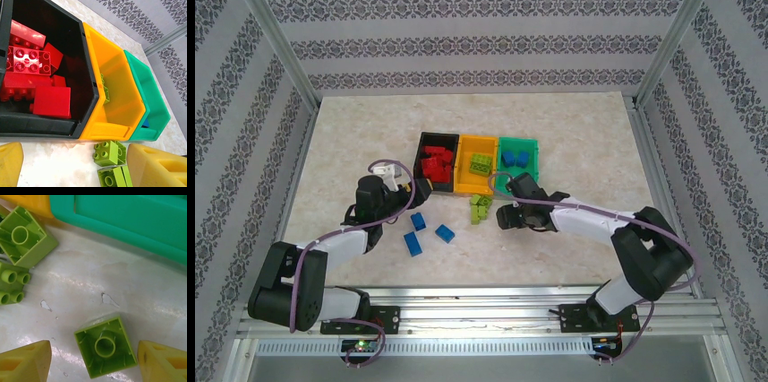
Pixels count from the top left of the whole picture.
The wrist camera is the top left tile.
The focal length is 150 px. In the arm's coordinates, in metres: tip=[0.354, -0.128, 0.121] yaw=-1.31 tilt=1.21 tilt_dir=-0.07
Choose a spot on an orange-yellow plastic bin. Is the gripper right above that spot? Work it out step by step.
Orange-yellow plastic bin: at (119, 97)
Where the gripper would land: (7, 172)
Error right in the image ≈ 0.161 m
Error up in the image ≈ 0.144 m
Image right, in the arm's axes = (cos(yaw), sin(yaw)) = (cos(-1.31), sin(-1.31)) = (0.258, -0.966)
Image up, in the arm's axes = (-sin(yaw), cos(yaw)) = (0.966, 0.258)
Move = error right × image right + error up × image up = 0.161 × (0.258, -0.966) + 0.144 × (0.966, 0.258) = (0.181, -0.118) m
Goal = tip + move = (0.354, -0.128) + (0.181, -0.118) = (0.535, -0.246) m
Distance to move = √(0.181² + (-0.118)²) = 0.216 m
Lined up (within 0.02 m)? 0.216 ≥ 0.02, so no
